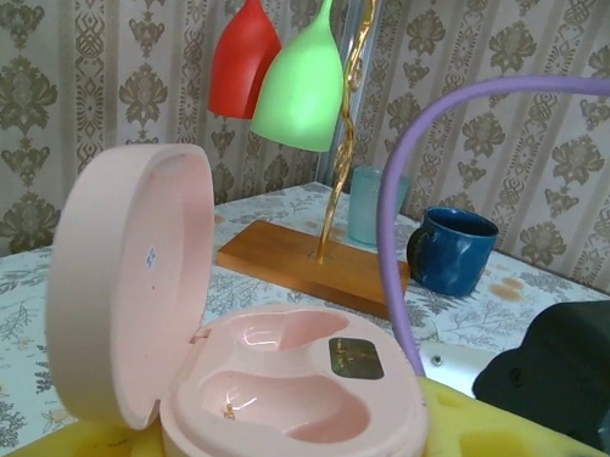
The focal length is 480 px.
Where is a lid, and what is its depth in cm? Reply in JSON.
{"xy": [105, 314], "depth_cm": 5.0}
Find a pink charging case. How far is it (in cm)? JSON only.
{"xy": [289, 405], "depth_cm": 6.9}
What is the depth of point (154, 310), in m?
0.08
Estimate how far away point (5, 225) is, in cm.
49.0
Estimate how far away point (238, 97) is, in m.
0.49
